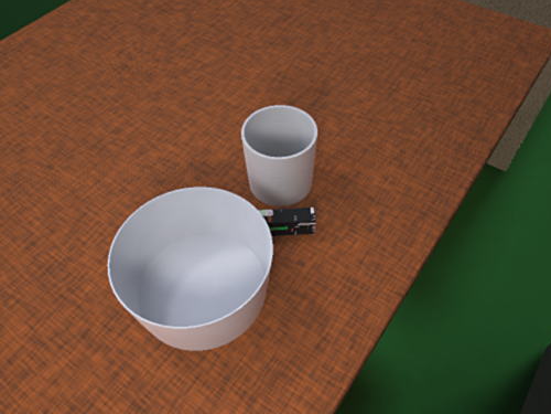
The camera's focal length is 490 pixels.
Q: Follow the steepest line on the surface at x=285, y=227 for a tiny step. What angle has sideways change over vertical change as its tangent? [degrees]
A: 1
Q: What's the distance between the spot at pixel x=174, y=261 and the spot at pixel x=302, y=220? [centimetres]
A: 16
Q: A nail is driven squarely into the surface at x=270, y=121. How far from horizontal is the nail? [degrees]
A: 2
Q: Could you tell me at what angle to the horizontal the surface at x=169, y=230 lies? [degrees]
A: 83
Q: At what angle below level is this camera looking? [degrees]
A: 53
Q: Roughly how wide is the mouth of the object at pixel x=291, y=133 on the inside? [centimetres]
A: 8
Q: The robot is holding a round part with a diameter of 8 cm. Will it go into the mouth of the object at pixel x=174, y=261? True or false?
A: true
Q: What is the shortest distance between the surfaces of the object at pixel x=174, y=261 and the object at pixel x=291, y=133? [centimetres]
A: 5
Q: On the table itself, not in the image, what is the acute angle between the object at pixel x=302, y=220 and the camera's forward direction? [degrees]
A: 89
